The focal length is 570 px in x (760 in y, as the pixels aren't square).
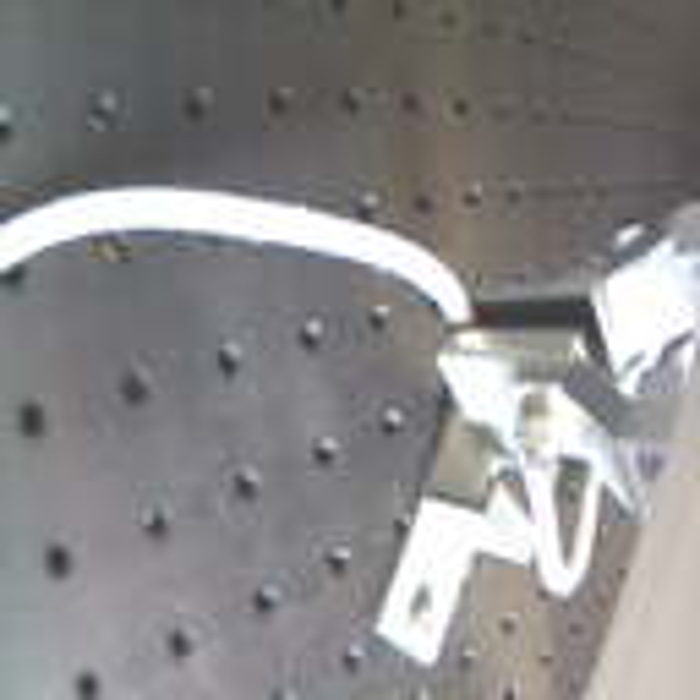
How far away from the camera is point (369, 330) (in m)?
0.17

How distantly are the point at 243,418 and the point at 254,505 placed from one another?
1.7 cm

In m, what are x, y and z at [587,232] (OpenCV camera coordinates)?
(0.111, -0.040, 0.244)

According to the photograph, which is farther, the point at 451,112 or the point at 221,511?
the point at 451,112

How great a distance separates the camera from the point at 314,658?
155mm

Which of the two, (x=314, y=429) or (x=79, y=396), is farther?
(x=314, y=429)

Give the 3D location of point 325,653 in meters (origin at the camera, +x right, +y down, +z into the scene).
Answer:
(-0.006, 0.066, 0.157)

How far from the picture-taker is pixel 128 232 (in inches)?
4.95

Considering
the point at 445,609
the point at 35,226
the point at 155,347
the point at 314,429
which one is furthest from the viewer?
the point at 445,609

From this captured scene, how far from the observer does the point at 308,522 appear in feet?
0.51

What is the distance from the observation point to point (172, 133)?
0.433 feet

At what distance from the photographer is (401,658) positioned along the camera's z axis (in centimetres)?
17.5

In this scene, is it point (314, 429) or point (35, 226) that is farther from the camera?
point (314, 429)

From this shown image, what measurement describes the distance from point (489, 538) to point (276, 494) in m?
0.07

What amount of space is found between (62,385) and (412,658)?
0.413ft

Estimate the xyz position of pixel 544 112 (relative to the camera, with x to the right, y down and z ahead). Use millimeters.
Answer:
(84, -75, 225)

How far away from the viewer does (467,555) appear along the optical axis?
0.618 feet

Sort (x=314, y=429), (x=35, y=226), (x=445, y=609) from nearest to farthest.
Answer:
(x=35, y=226)
(x=314, y=429)
(x=445, y=609)

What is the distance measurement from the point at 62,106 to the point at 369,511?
0.12 metres

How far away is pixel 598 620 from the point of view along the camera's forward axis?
0.831ft

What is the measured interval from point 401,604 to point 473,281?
0.09m

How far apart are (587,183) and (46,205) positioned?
0.736 ft

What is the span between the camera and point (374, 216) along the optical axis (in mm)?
169
